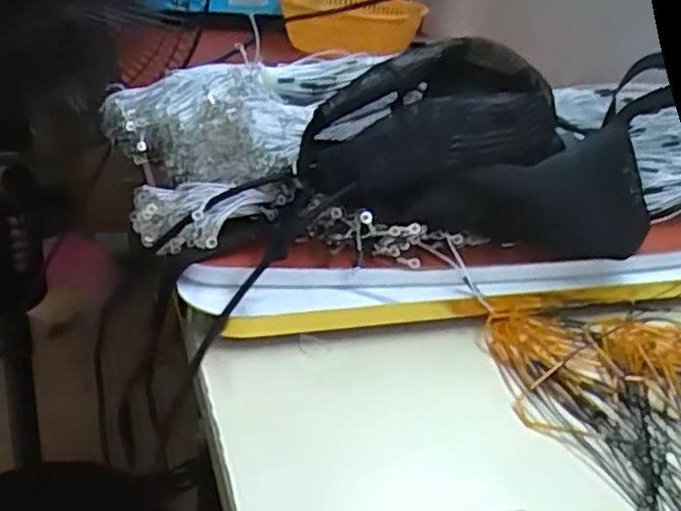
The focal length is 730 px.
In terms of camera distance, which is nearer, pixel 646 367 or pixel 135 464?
pixel 646 367

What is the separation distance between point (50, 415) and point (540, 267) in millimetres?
1356

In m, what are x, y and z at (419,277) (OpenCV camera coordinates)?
(0.057, 0.016, 0.529)

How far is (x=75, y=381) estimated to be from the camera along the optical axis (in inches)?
62.89

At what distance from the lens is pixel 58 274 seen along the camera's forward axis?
1.590 m

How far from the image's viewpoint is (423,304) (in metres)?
0.529

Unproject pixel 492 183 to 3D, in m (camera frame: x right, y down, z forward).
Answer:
(0.112, -0.053, 0.535)

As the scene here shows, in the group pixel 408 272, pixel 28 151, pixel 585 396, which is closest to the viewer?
pixel 585 396

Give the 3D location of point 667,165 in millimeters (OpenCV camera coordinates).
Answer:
(297, -81, 660)

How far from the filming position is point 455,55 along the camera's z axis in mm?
590

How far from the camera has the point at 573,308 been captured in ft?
1.847

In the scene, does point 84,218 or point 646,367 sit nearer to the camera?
point 646,367

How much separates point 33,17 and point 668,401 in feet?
2.025

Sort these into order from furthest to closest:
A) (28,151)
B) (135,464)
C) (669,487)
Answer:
(28,151) → (135,464) → (669,487)

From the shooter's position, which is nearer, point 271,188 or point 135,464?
point 271,188

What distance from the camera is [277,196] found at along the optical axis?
0.536 meters

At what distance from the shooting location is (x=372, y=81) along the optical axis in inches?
22.97

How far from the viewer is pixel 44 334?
1.631 meters

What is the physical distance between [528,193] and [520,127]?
0.053 meters

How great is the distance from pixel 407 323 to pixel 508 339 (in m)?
0.073

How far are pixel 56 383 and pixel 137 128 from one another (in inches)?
42.89

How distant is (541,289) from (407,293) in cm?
10.9

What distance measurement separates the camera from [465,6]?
1.105m
